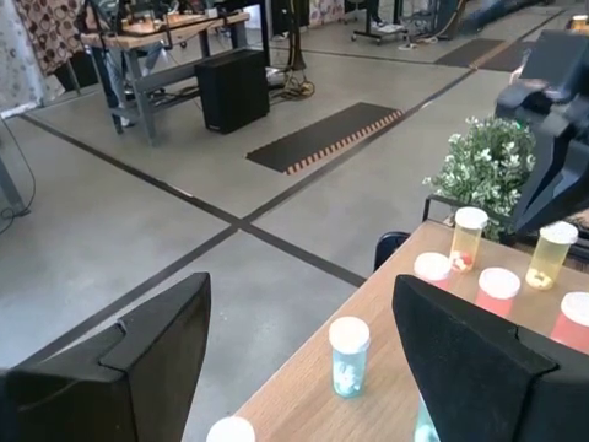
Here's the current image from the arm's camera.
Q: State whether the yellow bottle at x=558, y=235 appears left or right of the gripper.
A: right
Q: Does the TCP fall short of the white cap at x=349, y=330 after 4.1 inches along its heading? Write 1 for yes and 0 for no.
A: 1
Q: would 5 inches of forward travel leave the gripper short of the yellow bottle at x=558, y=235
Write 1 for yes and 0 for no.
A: 1
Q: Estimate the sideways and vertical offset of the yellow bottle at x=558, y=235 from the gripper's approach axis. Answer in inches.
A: 9.6 inches to the right, 2.9 inches down
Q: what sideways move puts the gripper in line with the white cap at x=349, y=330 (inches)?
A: 1.7 inches to the right
